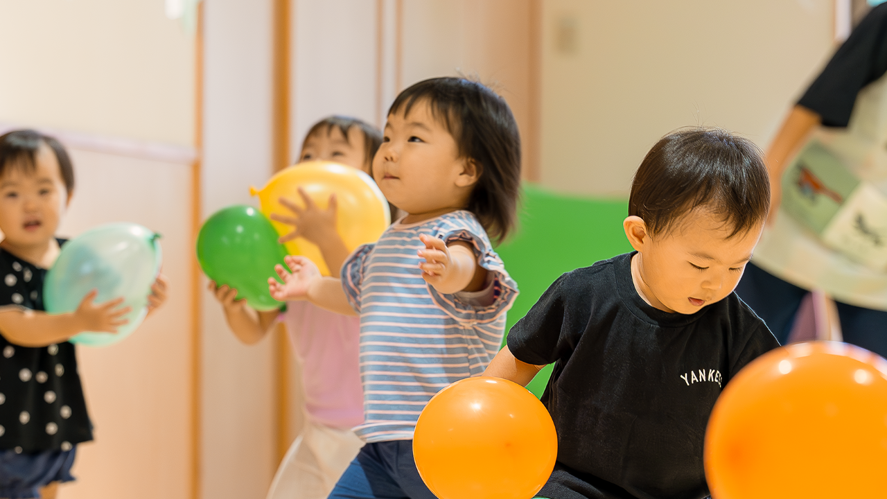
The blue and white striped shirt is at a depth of 1.7 metres.
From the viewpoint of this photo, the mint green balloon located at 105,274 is 2.0 metres away.
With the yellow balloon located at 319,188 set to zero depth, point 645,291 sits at -0.4 metres.
